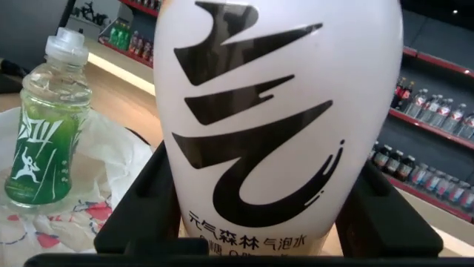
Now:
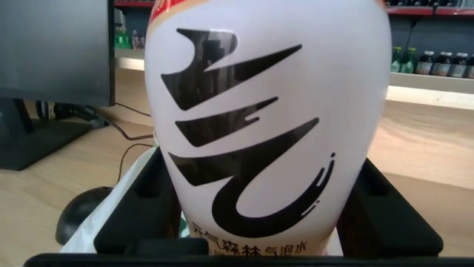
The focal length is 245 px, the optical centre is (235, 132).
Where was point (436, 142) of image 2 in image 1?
hidden
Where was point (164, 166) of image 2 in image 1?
on the gripper
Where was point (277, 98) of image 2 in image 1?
moved
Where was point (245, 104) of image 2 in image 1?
moved
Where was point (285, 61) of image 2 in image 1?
moved
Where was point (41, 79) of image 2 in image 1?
out of view
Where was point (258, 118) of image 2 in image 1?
moved
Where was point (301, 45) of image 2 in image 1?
moved
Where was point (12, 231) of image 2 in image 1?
out of view
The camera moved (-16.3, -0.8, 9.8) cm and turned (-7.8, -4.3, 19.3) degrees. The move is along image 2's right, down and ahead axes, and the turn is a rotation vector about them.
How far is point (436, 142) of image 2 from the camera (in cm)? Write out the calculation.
Same point in image 1: hidden, so can't triangulate
Depth by eye ≈ 39.5 cm
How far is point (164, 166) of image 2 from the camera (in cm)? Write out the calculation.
Same point in image 1: it moves with the camera, so can't triangulate
Depth by eye ≈ 9.4 cm
